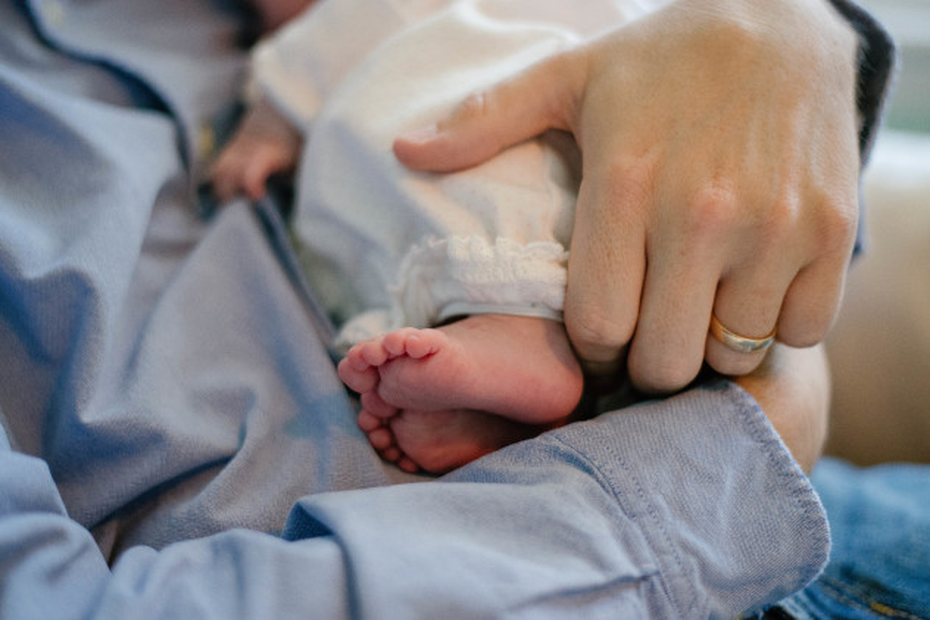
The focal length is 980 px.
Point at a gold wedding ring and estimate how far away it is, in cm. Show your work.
Pixel: (739, 339)
Endpoints: (711, 330), (768, 346)
Apparent span = √((768 - 711)² + (346 - 330)²) = 59 px
Physical span ≈ 2.0 cm
Distance = focal length · physical span / apparent span = 980 · 2.0 / 59 = 33.2 cm
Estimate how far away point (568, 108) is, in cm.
35.0
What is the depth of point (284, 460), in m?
0.330
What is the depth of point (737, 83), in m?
0.323
